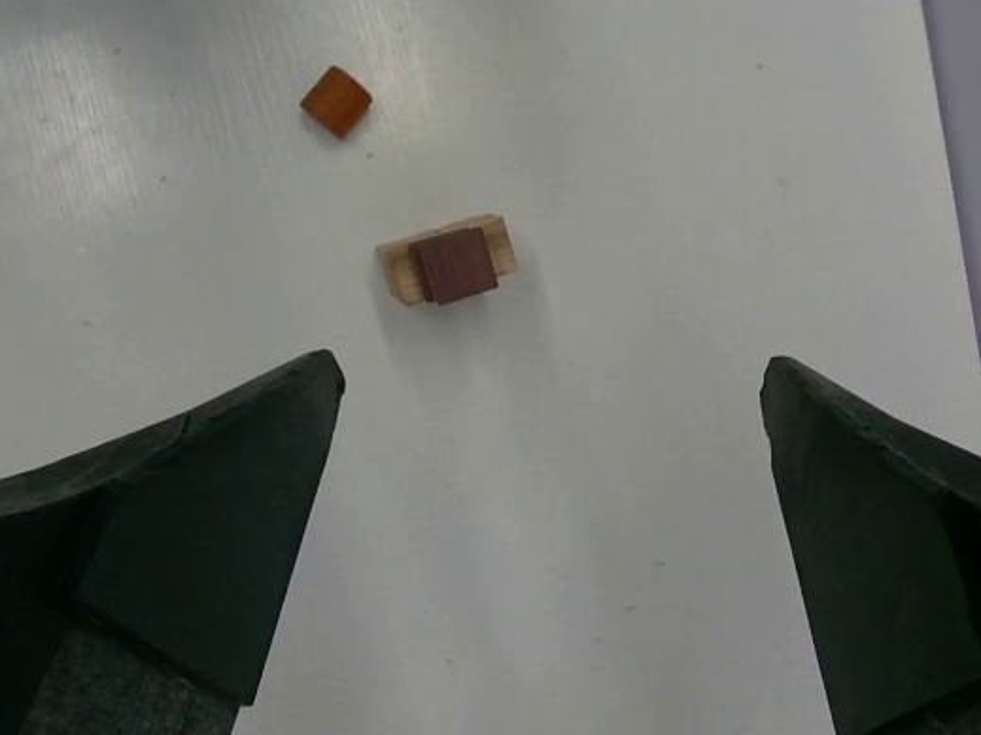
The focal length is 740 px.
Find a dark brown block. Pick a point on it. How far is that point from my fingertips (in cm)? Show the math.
Where the fingertips would meet: at (547, 370), depth: about 14.9 cm
Dark brown block: at (456, 261), depth: about 34.3 cm
Ahead = object depth - fingertip depth = 34.3 - 14.9 = 19.4 cm
Right of the fingertips: about -4.9 cm
Down from the fingertips: about -2.6 cm
Straight-line distance = sqrt(ahead^2 + right^2 + down^2) = sqrt(19.4^2 + (-4.9)^2 + (-2.6)^2) = 20.2 cm
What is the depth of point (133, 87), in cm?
40.3
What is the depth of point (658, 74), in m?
0.493
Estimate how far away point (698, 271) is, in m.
0.508
